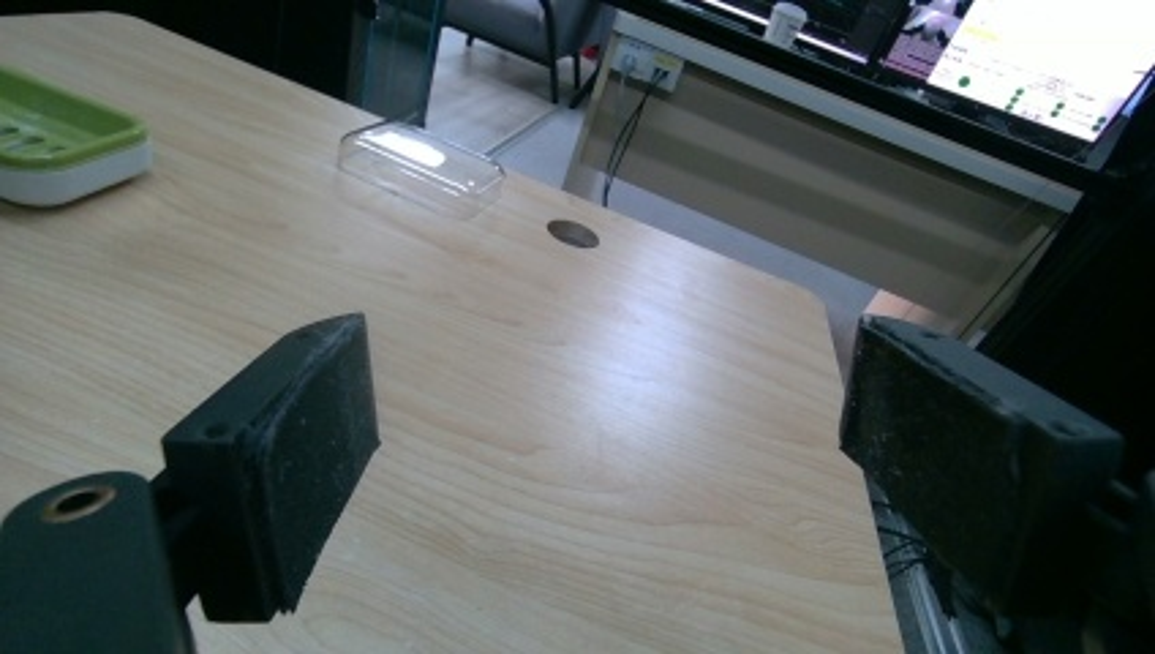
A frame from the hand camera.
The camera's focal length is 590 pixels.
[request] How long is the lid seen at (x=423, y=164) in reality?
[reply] 13.2 cm
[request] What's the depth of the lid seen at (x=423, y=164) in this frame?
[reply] 50.4 cm
